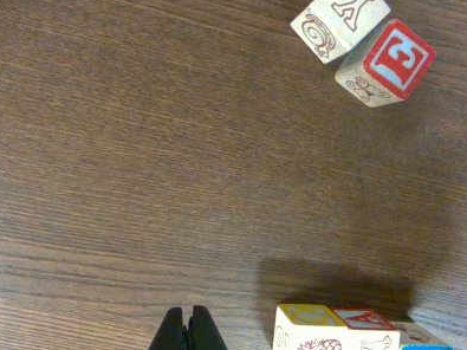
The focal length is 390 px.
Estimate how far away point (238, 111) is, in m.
0.216
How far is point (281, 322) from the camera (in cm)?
21.8
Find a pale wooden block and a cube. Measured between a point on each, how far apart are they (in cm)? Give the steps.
Pale wooden block: pixel (344, 13), depth ≈ 18.6 cm
Cube: pixel (383, 67), depth ≈ 19.0 cm
Difference in the image plane ≈ 3.3 cm
Depth difference = 19.0 - 18.6 = 0.4 cm
Straight-line distance = √(difference in the image plane² + depth difference²) = √(3.3² + 0.4²) = 3.3 cm
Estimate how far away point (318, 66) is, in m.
0.218
